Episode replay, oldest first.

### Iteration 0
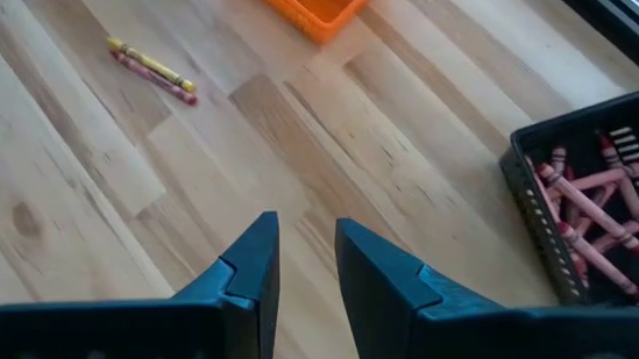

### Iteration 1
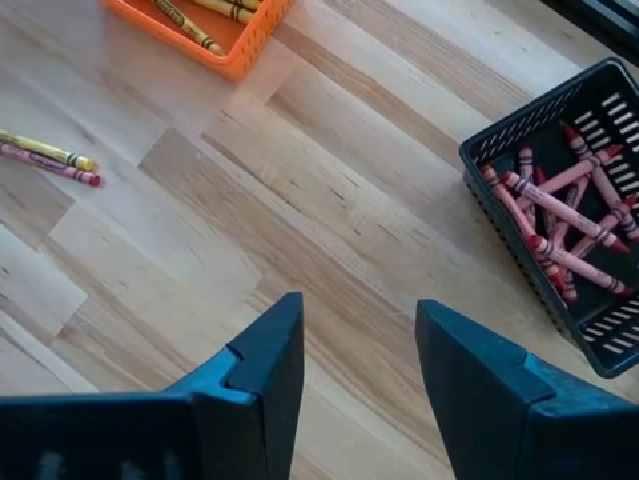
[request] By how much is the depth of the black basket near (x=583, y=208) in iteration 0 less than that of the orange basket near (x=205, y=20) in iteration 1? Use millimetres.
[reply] 42 millimeters

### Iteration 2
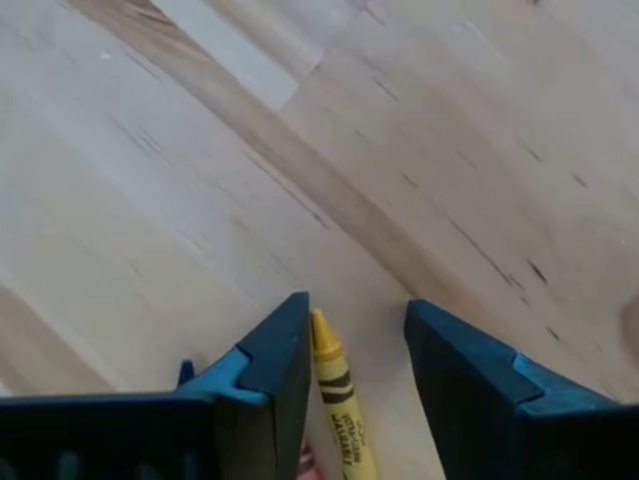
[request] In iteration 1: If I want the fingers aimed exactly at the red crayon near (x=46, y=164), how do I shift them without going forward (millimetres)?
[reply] 209 millimeters to the left, 1 millimeter up
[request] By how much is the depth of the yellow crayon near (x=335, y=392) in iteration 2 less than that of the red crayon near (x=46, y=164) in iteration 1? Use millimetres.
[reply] 193 millimeters
